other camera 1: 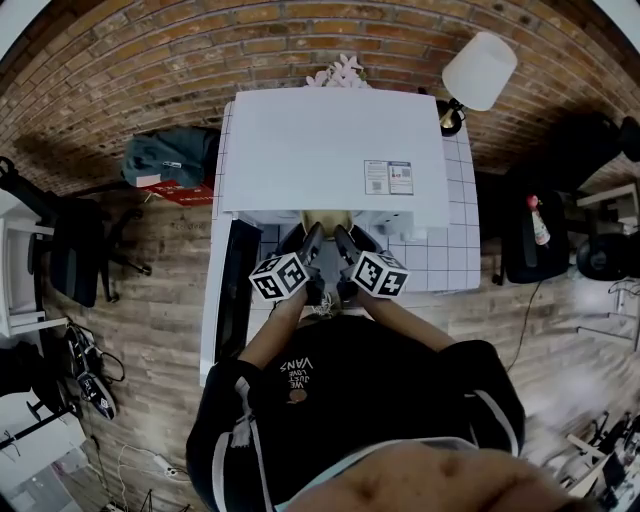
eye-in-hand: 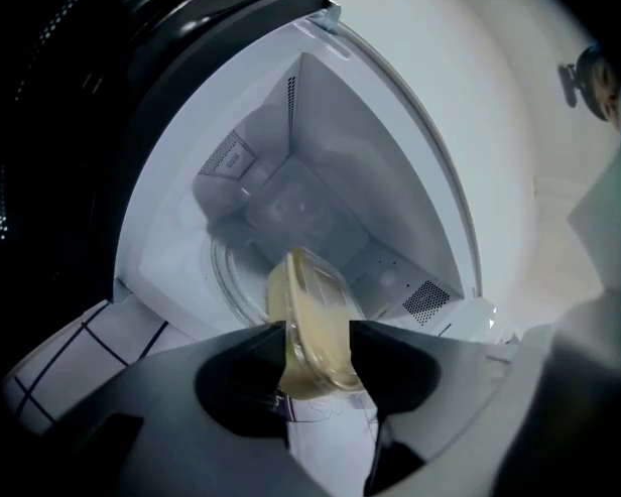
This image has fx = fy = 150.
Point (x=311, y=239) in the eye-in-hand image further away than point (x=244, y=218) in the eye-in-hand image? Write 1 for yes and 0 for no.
1
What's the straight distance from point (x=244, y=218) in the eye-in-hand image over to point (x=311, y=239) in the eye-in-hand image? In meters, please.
I get 0.160 metres.
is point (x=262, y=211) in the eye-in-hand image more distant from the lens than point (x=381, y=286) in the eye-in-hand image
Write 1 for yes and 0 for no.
1
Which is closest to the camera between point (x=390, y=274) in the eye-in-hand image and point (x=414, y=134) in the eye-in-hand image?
Point (x=414, y=134) in the eye-in-hand image.
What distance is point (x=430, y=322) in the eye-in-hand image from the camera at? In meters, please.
I'd estimate 0.157 metres.
